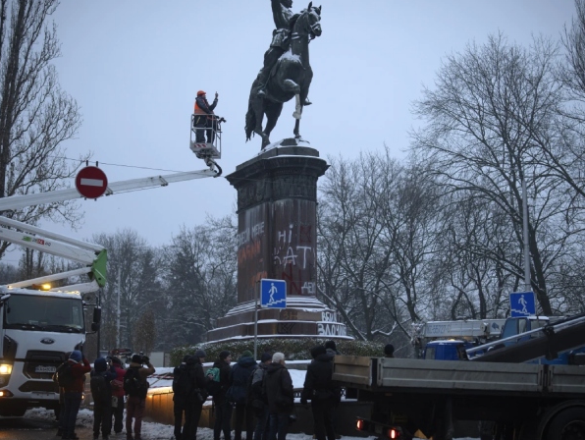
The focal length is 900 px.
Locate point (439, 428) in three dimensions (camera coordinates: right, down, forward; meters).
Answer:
(2.11, 3.01, 13.14)

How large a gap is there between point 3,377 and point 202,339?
192 ft

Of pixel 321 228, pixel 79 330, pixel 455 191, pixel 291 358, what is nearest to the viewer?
pixel 79 330

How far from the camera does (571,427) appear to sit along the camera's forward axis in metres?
13.4

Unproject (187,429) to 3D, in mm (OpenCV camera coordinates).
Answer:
(-1872, 3751, 16238)

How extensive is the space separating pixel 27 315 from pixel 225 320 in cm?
989

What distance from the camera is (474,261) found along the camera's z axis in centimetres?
4261

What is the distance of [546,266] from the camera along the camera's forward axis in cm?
3887

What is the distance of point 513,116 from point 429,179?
14.8 ft

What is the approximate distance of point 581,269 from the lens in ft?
113

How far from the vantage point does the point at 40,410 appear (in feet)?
89.2

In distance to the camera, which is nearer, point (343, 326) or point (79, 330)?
point (79, 330)

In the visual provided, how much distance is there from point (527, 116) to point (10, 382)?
2342 centimetres

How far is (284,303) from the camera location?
23.3 m

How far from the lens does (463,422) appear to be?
16.7 meters

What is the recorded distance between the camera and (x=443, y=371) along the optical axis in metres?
12.9

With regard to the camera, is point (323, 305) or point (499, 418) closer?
point (499, 418)

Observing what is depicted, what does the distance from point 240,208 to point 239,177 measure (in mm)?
1098

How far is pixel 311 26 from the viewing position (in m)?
30.1

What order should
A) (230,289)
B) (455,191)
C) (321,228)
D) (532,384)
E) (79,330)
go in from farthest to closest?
(230,289), (321,228), (455,191), (79,330), (532,384)

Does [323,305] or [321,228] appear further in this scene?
[321,228]

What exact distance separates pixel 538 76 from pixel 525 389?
25.4m

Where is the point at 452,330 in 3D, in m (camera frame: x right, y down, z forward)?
(5.79, 3.98, 32.82)
